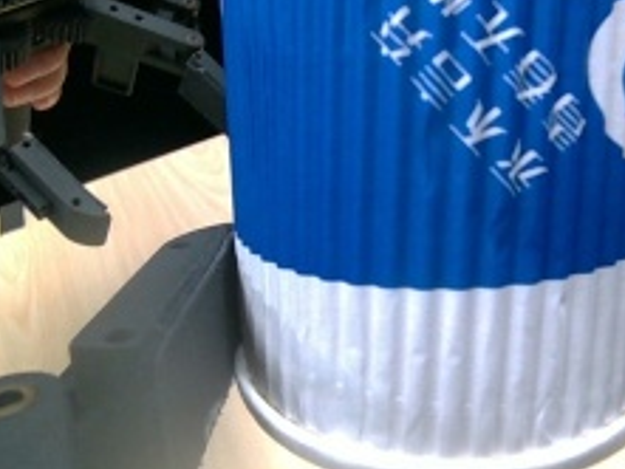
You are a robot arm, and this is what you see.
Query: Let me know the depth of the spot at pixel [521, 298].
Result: roughly 6.7 cm
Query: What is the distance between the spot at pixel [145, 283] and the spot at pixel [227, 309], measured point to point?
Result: roughly 1.2 cm
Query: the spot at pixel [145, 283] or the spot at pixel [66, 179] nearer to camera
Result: the spot at pixel [145, 283]
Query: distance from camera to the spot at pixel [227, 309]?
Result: roughly 8.7 cm
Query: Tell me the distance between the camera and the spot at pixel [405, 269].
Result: roughly 6.8 cm
